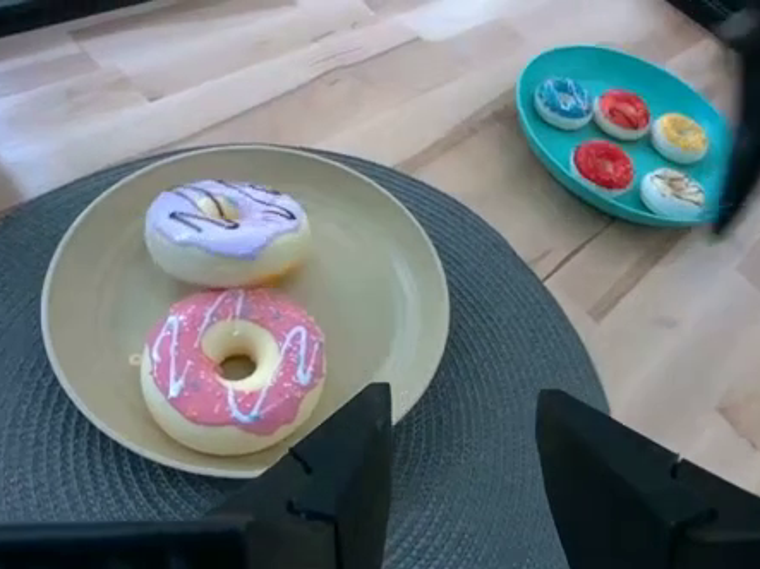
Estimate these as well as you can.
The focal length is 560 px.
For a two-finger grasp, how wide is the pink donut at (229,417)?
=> I'd estimate 8.0 centimetres.
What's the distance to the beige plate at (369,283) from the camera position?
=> Its depth is about 32.5 centimetres.
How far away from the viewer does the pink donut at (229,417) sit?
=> It's about 24.0 centimetres away.
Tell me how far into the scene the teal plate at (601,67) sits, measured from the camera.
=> Roughly 48.7 centimetres from the viewpoint.
